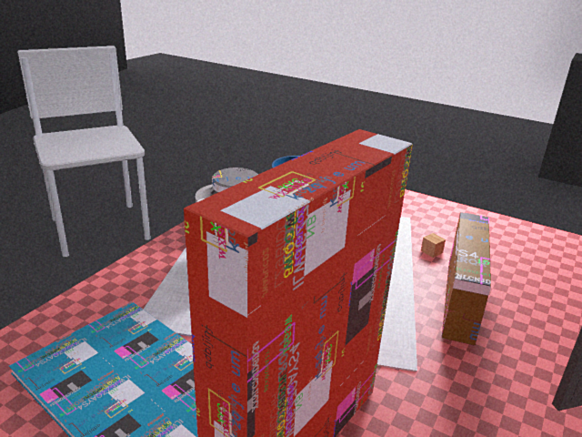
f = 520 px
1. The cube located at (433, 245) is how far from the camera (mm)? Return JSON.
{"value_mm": 786}
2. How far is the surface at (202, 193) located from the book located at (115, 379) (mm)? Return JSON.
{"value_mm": 372}
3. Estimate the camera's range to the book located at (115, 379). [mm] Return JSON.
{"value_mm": 538}
